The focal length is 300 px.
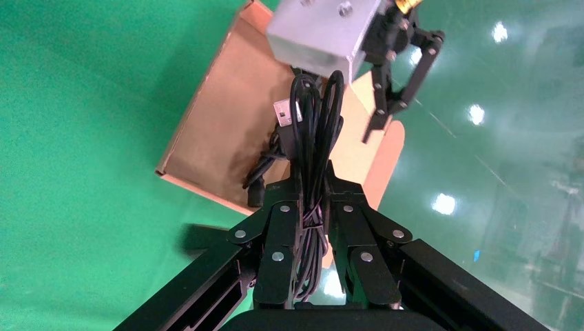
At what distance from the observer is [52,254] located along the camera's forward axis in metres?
0.325

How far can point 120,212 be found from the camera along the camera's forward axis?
355mm

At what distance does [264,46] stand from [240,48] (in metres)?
0.037

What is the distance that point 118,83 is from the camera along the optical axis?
33.8cm

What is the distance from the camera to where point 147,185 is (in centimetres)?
36.7

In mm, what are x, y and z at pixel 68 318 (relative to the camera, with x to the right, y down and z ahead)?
(-257, 170, 339)

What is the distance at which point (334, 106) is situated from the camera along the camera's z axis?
0.141m

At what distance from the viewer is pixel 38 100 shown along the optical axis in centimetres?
30.3

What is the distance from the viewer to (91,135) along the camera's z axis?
330 millimetres

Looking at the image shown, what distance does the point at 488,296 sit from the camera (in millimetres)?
76

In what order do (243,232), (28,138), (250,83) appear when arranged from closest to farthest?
1. (243,232)
2. (28,138)
3. (250,83)

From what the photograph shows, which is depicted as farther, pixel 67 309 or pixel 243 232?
pixel 67 309

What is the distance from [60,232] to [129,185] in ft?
0.276

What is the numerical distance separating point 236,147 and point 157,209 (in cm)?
13.0

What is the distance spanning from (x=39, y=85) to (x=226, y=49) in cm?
20.6

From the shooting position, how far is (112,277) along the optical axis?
1.175 ft

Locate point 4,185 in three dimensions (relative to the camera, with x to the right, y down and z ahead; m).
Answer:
(-0.289, 0.016, 0.297)

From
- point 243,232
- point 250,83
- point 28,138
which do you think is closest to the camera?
point 243,232

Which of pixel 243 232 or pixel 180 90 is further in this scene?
pixel 180 90

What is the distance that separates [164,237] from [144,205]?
0.164 ft

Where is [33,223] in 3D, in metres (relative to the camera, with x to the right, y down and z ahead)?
(-0.275, 0.058, 0.313)

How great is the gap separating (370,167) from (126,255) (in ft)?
1.375
